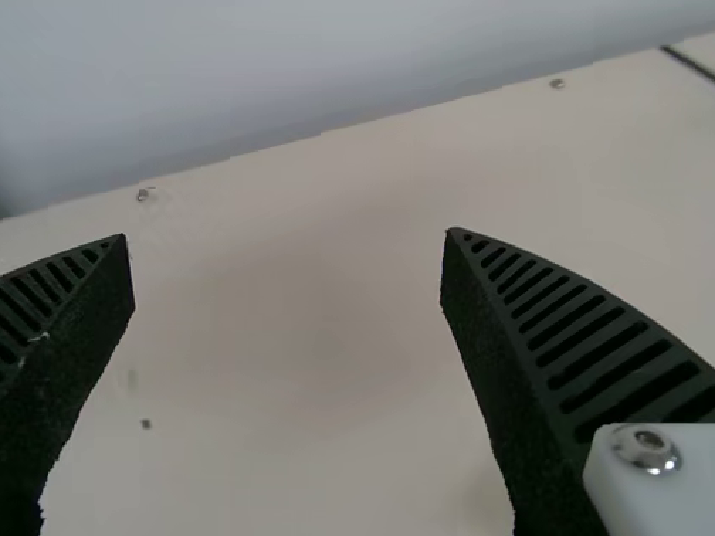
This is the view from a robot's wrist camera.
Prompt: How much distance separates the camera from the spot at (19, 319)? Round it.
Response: Maybe 4 in.

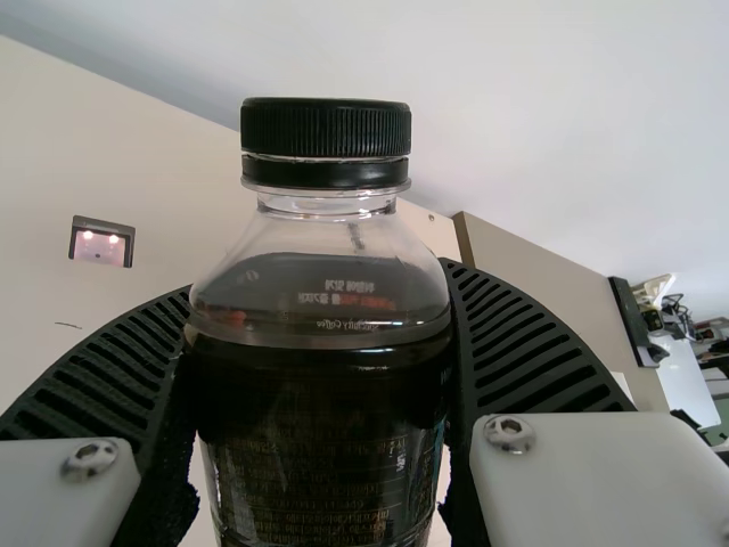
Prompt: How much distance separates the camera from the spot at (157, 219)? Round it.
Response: Maybe 21 in.

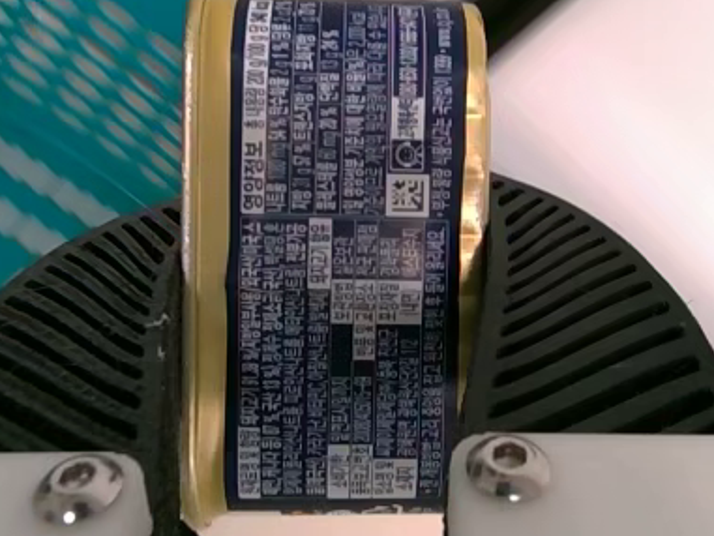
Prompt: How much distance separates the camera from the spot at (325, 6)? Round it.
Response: Maybe 4 in.

